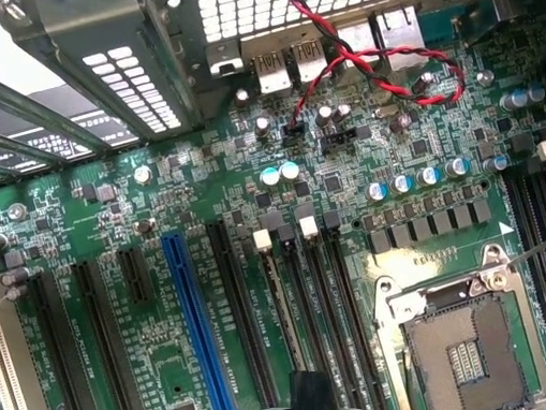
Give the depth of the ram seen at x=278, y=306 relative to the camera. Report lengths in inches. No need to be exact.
8in
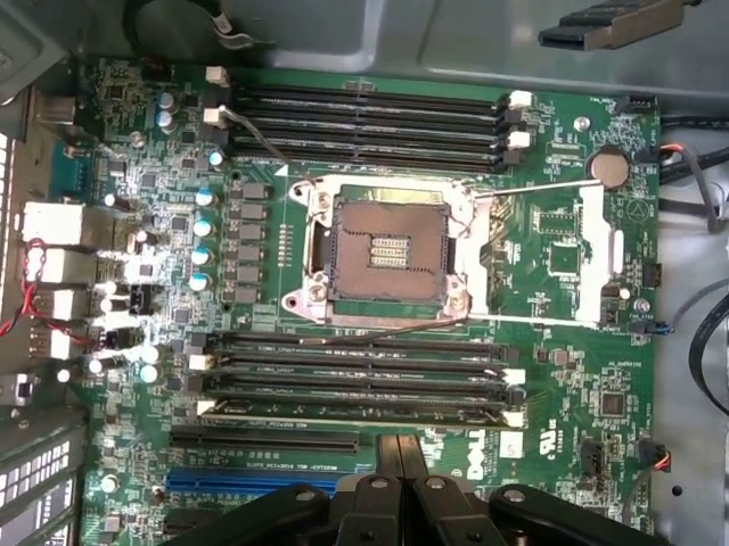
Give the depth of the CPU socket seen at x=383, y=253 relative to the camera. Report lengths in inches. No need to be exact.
9in
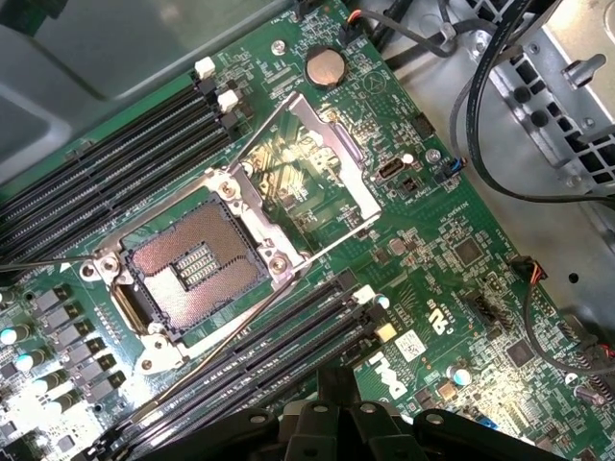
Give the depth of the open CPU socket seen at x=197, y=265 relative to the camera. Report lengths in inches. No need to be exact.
8in
